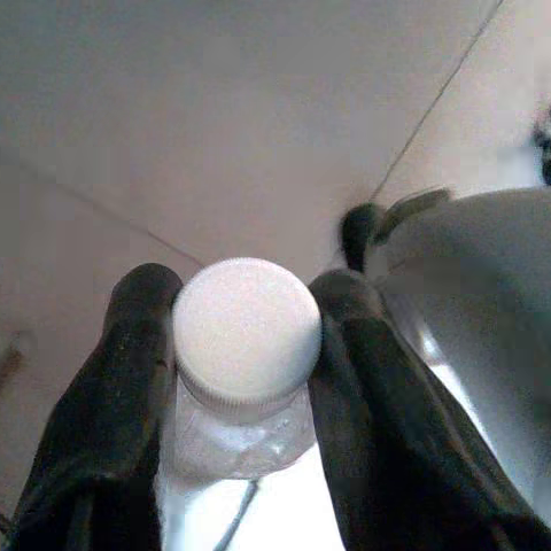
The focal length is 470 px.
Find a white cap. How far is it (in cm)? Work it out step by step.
Pixel: (247, 335)
Edges: (246, 258), (246, 419)
Size in the image = 419 - 258 = 161 px
Real size ≈ 3.0 cm
Distance from the camera = focal length * real size / size in the image = 470 * 3.0 / 161 = 8.8 cm
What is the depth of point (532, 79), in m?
0.524
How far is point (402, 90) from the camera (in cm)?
54.5
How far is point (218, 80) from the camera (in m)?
0.562
